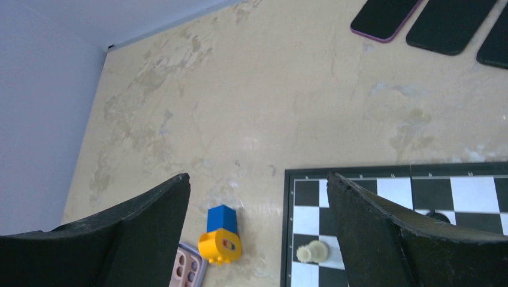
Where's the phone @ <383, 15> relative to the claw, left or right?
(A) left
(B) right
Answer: (B) right
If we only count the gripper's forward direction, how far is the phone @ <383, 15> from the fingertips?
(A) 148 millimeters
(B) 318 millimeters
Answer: (B) 318 millimeters
